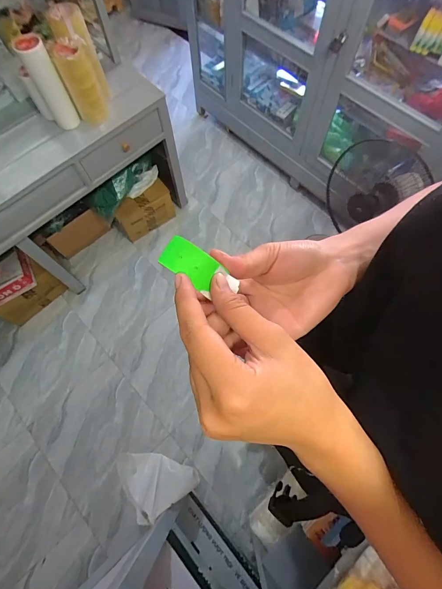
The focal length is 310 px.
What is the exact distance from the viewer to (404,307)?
0.200 meters

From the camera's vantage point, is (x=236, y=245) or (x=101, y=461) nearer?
(x=101, y=461)

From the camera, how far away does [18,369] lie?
173.0 centimetres

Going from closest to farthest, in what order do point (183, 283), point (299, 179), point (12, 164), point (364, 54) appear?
point (183, 283), point (12, 164), point (364, 54), point (299, 179)

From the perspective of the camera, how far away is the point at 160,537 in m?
0.778

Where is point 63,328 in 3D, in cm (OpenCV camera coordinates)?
(-92.8, 19.6, 181.0)

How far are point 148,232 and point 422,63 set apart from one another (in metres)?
1.652

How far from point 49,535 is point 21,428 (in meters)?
0.542

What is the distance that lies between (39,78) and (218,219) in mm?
1218

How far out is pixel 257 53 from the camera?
1833 millimetres

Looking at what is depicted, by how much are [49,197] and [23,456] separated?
1.354 m

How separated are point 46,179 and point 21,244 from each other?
307mm

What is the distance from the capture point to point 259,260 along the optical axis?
0.723ft

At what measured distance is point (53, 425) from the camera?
159.2cm

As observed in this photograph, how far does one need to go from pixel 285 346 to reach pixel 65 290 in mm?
1960

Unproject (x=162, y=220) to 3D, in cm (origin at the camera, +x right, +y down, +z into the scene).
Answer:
(-39.0, -49.3, 201.9)

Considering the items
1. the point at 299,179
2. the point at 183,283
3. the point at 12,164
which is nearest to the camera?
the point at 183,283

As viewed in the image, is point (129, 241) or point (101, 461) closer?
point (101, 461)

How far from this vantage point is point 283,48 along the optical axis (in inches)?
56.50

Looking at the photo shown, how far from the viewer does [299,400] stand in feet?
0.515

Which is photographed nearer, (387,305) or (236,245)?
(387,305)

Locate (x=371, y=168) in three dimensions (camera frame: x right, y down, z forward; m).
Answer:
(0.787, -0.662, 1.593)

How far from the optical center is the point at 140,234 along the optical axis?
201.0 centimetres
